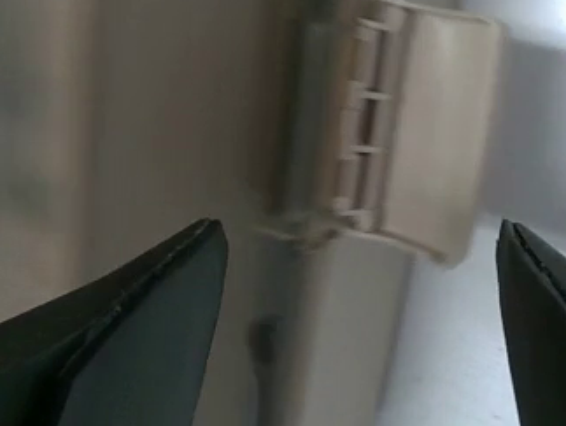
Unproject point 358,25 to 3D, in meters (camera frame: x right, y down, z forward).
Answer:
(0.026, -0.064, 0.231)

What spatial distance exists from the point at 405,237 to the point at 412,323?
0.135 metres

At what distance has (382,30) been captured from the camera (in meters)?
0.234

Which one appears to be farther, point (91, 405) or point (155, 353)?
point (155, 353)

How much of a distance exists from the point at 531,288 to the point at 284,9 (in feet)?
0.487

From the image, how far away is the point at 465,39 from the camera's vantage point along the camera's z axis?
220 mm

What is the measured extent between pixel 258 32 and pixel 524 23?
14.3 centimetres

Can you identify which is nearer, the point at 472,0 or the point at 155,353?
the point at 155,353

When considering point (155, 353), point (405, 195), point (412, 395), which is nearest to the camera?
point (155, 353)

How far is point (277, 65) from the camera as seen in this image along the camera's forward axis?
23.6 cm

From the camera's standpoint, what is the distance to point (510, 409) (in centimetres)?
34.3

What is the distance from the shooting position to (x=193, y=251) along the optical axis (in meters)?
0.134

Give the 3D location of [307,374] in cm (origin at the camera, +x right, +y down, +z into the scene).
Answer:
(1.1, 6.6, 29.2)

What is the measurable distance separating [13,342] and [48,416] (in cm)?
1.3

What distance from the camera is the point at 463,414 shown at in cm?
36.2

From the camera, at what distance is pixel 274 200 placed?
0.841 ft

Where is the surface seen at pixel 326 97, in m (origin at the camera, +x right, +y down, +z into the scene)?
(0.015, -0.040, 0.238)

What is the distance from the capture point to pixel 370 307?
1.087 feet

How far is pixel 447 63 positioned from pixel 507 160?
0.112 meters

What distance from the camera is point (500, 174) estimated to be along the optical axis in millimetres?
322

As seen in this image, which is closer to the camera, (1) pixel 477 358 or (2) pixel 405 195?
(2) pixel 405 195

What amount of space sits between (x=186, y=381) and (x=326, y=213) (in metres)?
0.130

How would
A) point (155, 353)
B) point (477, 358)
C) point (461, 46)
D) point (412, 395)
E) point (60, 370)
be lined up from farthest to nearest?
point (412, 395) > point (477, 358) > point (461, 46) > point (155, 353) > point (60, 370)
